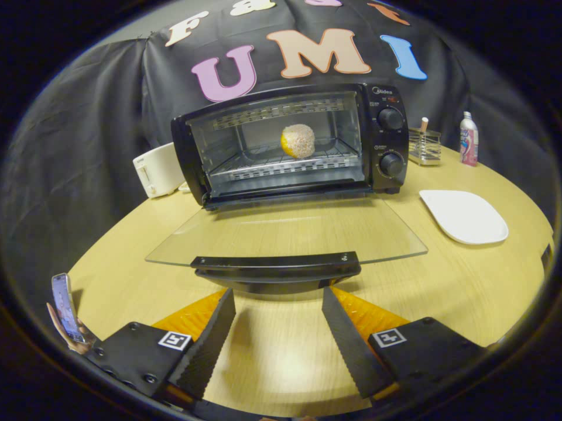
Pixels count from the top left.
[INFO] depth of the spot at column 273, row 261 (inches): 5.4
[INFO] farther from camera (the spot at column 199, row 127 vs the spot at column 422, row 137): spot at column 422, row 137
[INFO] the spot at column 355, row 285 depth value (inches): 6.0
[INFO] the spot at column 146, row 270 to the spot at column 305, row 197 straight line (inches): 10.5
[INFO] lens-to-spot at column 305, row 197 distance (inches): 11.0
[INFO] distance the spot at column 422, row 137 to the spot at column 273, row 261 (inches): 19.1
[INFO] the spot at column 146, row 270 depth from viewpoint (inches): 8.3
